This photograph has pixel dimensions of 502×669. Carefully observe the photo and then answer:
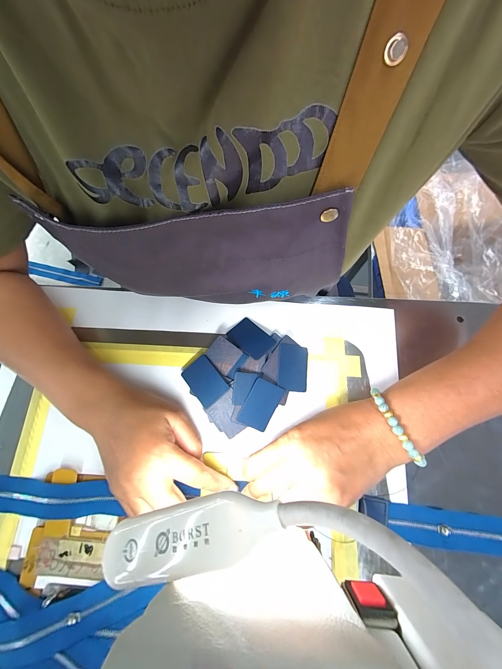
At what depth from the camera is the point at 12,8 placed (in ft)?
0.374

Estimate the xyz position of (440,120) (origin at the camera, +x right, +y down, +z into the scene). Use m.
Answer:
(0.105, -0.119, 0.138)

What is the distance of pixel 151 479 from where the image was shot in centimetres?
20.6

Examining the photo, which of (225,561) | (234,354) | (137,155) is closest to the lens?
(225,561)

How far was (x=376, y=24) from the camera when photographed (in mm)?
117

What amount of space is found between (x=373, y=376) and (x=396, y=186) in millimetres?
192

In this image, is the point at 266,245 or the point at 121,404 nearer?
the point at 266,245

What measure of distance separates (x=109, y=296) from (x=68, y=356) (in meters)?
0.109

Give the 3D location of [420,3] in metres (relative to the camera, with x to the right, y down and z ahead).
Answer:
(0.076, -0.150, 0.112)

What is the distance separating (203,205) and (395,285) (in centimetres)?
43.5

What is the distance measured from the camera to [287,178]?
0.164 meters

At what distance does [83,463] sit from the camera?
0.882 feet

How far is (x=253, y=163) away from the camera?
0.508ft

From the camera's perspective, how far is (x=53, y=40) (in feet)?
0.398

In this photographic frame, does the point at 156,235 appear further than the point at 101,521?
No

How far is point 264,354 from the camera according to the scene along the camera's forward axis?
0.918 ft

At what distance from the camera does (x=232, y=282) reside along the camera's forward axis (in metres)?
0.222

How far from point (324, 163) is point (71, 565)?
0.403 metres

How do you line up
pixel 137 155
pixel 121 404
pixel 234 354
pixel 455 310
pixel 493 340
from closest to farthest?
pixel 137 155 < pixel 493 340 < pixel 121 404 < pixel 234 354 < pixel 455 310

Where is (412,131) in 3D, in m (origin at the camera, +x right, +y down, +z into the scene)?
(0.095, -0.120, 0.146)

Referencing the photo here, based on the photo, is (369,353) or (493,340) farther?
(369,353)

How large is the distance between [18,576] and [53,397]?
0.584ft

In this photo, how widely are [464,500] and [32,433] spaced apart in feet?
1.513
